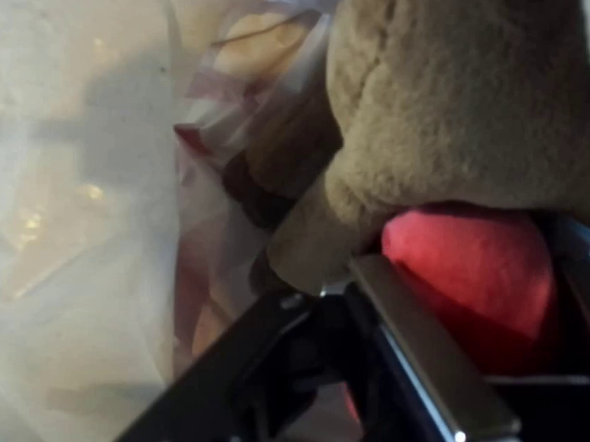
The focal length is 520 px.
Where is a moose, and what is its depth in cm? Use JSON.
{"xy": [481, 83], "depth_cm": 9.2}
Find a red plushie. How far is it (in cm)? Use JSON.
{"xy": [481, 280], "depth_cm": 10.9}
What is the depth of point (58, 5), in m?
0.129
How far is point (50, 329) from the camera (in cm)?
13.9
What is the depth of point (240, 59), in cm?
16.9
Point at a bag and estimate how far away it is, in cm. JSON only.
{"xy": [46, 146], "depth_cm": 13.2}
